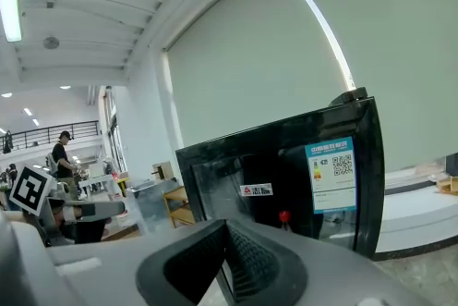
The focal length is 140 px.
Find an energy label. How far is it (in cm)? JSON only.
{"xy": [335, 175], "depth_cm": 16.7}
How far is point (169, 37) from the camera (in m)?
1.44
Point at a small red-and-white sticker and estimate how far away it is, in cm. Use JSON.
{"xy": [258, 189], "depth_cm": 23.4}
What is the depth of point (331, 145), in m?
0.17
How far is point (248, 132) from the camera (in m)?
0.23
